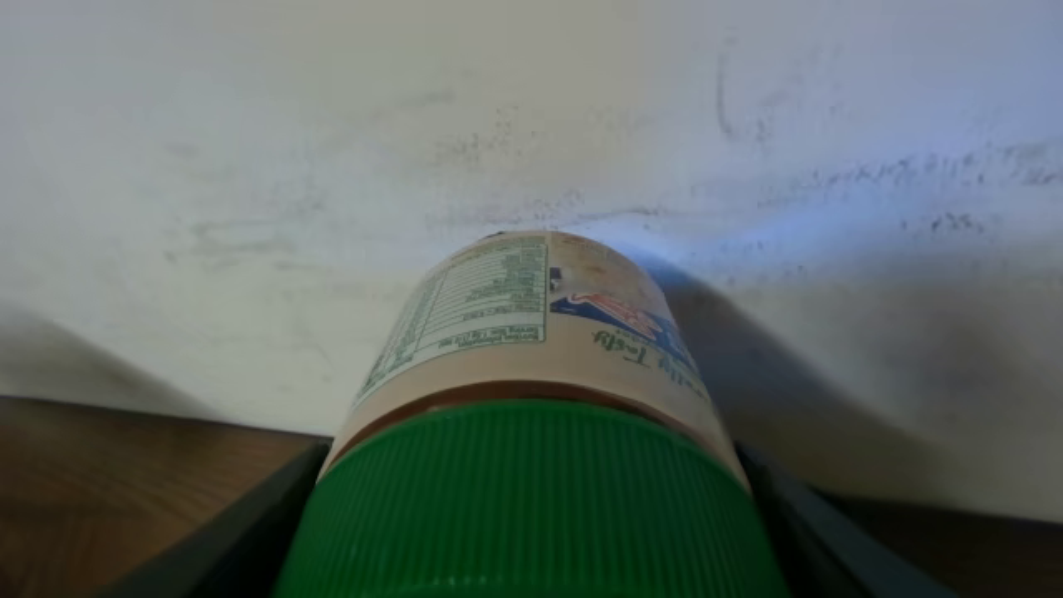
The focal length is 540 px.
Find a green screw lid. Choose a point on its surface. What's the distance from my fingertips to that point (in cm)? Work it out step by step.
Where the fingertips would meet: pixel (525, 494), depth ~ 9.5 cm
Green screw lid: pixel (525, 497), depth ~ 5.6 cm
Forward = object depth - fingertip depth = 5.6 - 9.5 = -3.9 cm
Right of the fingertips ~ 0.0 cm
Down from the fingertips ~ -1.4 cm
Straight-line distance = sqrt(forward**2 + right**2 + down**2) = sqrt((-3.9)**2 + 0.0**2 + (-1.4)**2) = 4.1 cm
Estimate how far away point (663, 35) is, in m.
0.11
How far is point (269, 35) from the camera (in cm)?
14.1
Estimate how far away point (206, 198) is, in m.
0.20
